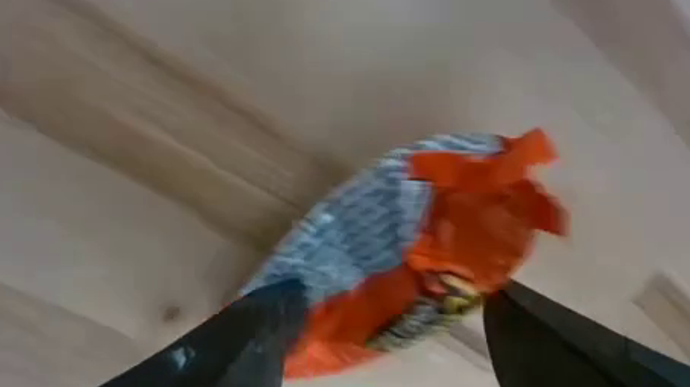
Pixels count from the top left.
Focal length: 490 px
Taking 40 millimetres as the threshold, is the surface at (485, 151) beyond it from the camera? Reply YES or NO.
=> YES
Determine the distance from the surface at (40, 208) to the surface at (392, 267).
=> The Euclidean distance from the surface at (40, 208) to the surface at (392, 267) measures 68 millimetres.
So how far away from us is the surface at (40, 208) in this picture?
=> The surface at (40, 208) sits 93 millimetres from the camera.
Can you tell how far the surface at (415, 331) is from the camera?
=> The depth at the surface at (415, 331) is 99 millimetres.
